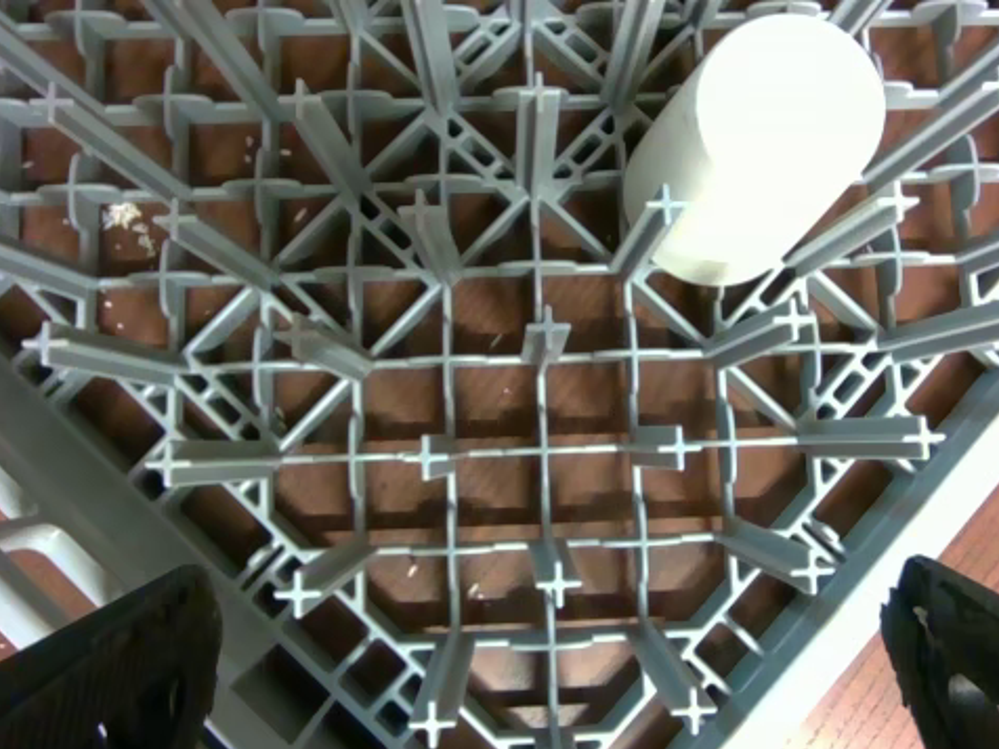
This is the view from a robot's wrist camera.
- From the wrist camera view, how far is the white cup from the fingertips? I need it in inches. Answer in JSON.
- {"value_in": 6.1}
